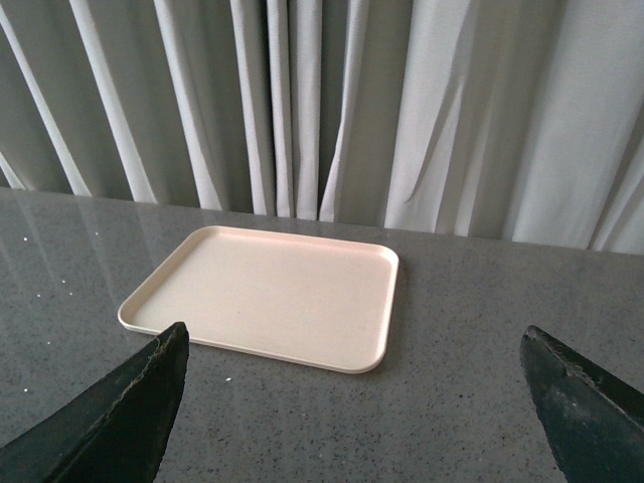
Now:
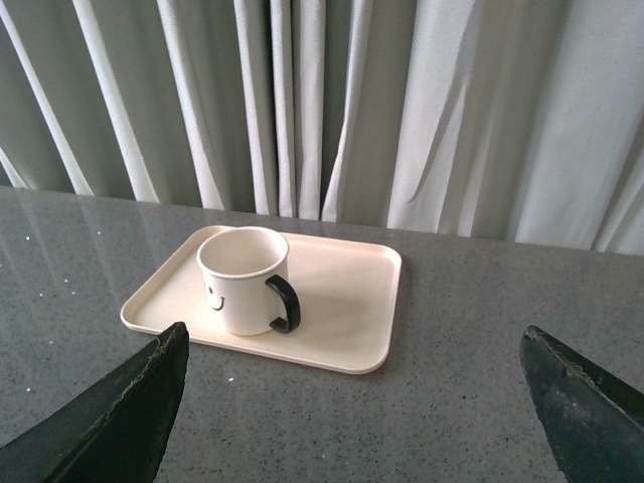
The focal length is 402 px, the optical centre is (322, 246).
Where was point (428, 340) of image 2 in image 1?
[425, 339]
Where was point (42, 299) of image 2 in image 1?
[40, 300]
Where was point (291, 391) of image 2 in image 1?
[288, 391]
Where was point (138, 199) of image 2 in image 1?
[136, 200]
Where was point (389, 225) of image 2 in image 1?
[387, 225]
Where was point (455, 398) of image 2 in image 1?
[451, 397]
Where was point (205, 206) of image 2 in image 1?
[203, 207]
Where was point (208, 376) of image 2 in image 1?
[206, 376]
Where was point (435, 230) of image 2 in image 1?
[432, 230]
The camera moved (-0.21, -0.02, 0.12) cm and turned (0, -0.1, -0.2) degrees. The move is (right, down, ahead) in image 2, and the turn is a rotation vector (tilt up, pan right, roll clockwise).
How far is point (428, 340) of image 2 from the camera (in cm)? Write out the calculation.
In image 1: (425, 339)
Lens distortion: small
Corrected for the turn = (425, 339) rotated by (0, 0.1, 0.2) degrees = (425, 339)
Disparity in x = 425 - 428 = -3 px, too small to triangulate
Depth: about 42.7 cm
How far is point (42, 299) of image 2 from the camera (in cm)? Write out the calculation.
In image 1: (40, 300)
Lens distortion: small
Corrected for the turn = (40, 300) rotated by (0, 0.1, 0.2) degrees = (41, 299)
Disparity in x = 41 - 42 = -1 px, too small to triangulate
Depth: about 49.0 cm
